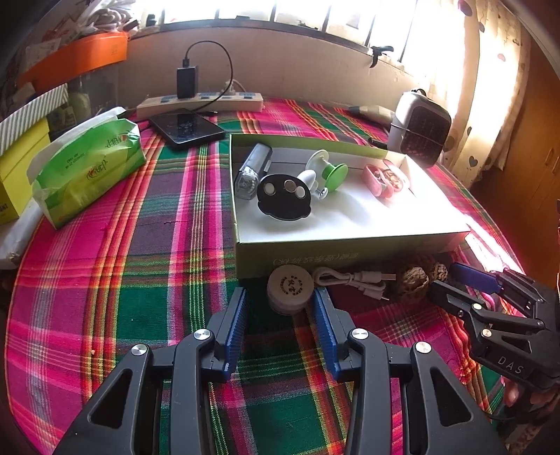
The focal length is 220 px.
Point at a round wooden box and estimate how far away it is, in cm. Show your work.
Location: (289, 289)
Edges: (278, 312), (299, 266)
Size in the image = √((299 - 278)² + (312 - 266)²) = 51 px
True size ≈ 3.0 cm
Depth = focal length · true size / size in the image = 220 · 3.0 / 51 = 12.9 cm
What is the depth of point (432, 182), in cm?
21.7
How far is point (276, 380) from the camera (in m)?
0.100
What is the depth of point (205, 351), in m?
0.071
